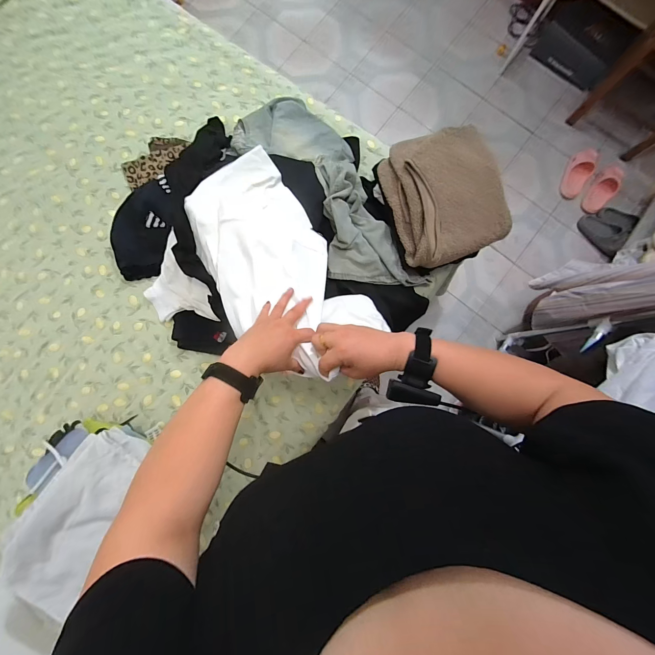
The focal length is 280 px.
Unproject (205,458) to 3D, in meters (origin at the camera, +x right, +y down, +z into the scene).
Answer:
(-0.129, 0.138, 0.302)

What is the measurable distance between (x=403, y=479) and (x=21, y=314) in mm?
1011

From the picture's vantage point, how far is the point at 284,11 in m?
1.458

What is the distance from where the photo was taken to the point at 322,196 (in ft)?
2.208

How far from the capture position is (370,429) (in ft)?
1.614

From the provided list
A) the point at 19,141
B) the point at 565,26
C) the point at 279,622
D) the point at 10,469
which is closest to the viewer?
the point at 279,622

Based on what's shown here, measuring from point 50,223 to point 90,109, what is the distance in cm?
35.0

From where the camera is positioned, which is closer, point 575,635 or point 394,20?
point 575,635

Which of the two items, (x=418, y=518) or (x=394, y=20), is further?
(x=394, y=20)

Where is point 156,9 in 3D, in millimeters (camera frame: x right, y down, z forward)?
(-510, -949, 850)

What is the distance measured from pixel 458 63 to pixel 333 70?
624mm

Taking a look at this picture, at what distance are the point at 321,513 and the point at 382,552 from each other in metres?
0.105

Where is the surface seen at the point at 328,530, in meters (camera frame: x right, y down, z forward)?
(0.002, 0.322, 0.453)

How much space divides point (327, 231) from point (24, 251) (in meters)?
0.818

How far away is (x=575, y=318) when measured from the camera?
857mm

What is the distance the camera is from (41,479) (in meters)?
0.607

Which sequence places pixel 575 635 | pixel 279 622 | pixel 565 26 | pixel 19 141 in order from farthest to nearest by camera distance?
pixel 565 26
pixel 19 141
pixel 279 622
pixel 575 635

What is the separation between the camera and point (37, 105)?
81.3cm

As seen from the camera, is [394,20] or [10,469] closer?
[10,469]

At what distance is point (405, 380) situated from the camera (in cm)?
39.8

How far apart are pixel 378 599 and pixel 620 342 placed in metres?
0.790

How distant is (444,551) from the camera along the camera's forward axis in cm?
39.1

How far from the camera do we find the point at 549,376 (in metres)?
0.320
